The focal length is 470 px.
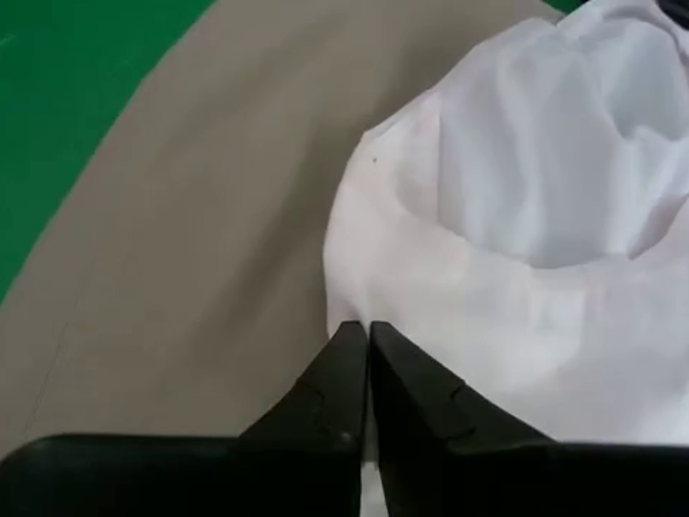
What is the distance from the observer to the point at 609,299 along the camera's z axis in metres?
0.133

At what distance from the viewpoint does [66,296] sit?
0.361 feet

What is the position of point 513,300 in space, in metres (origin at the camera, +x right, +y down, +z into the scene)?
(0.044, 0.011, 0.125)

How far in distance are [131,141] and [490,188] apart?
100 millimetres

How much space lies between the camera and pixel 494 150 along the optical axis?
138mm

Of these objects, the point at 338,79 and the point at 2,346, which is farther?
the point at 338,79

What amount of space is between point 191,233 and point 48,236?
0.037 metres

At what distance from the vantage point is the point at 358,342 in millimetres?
92

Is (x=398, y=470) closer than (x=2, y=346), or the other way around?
(x=398, y=470)

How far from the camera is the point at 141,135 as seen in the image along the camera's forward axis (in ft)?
0.401

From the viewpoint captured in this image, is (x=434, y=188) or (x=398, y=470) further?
(x=434, y=188)

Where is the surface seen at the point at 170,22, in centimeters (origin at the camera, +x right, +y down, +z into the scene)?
(-8.6, -11.6, 22.2)

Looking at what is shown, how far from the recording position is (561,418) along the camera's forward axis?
4.89 inches

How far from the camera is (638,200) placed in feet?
0.474

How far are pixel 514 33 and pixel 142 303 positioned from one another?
0.442 feet

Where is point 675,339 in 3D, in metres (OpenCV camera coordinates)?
(0.089, 0.022, 0.132)

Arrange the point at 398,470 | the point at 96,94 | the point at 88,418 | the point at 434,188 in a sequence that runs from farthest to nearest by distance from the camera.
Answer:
1. the point at 96,94
2. the point at 434,188
3. the point at 88,418
4. the point at 398,470

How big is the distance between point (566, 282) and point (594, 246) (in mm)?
17

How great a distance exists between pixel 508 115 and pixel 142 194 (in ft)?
0.348

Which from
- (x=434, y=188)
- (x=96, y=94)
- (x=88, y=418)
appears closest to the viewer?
(x=88, y=418)

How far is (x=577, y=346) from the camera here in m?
0.129

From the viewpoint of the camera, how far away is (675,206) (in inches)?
5.90

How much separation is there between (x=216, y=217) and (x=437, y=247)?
0.194 feet
